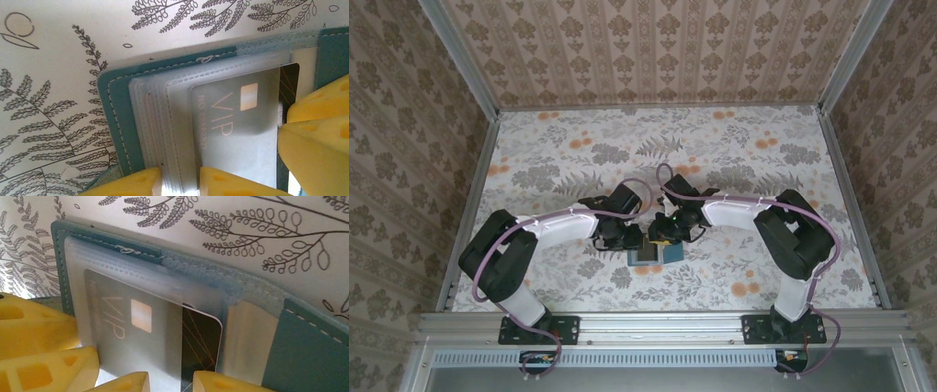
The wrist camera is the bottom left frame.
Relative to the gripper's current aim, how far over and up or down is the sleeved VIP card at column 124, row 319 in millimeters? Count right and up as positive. (-18, 14)
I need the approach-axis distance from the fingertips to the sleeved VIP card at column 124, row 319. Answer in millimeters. 17
